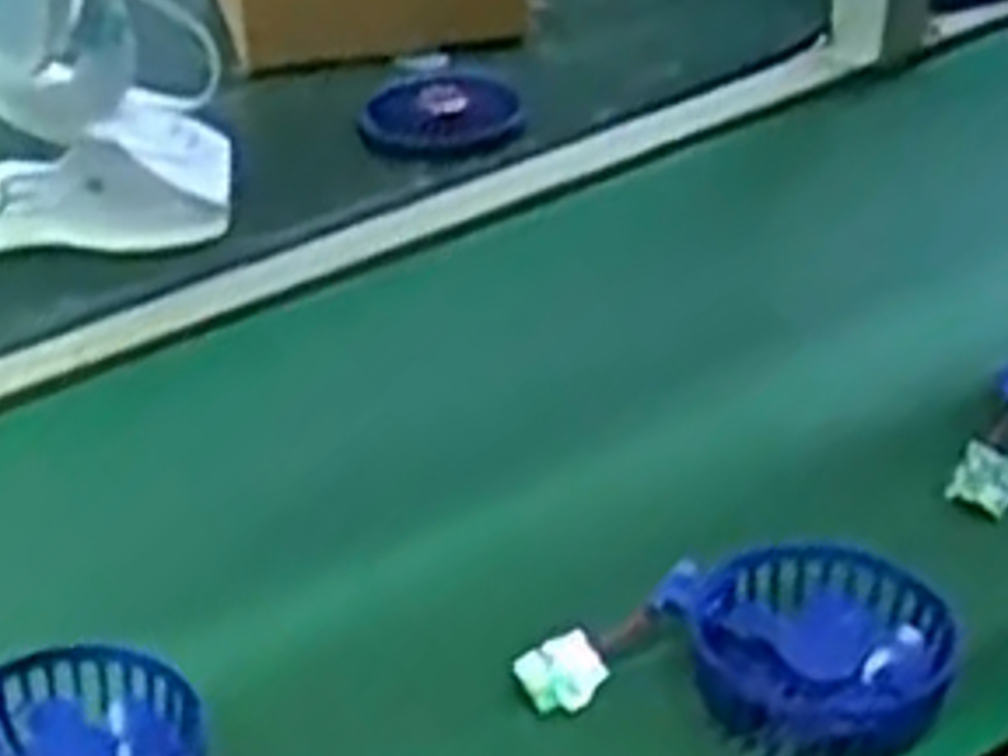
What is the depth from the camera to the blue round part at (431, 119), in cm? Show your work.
Edges: (359, 134), (520, 97)
Real size across the line of sight ≈ 9.3 cm
Size in pixels = √((520 − 359)² + (134 − 97)²) = 165 px
Focal length ≈ 2030 px
Distance from the camera = focal length × real size ÷ size in pixels = 2030 × 9.3 ÷ 165 = 114.4 cm
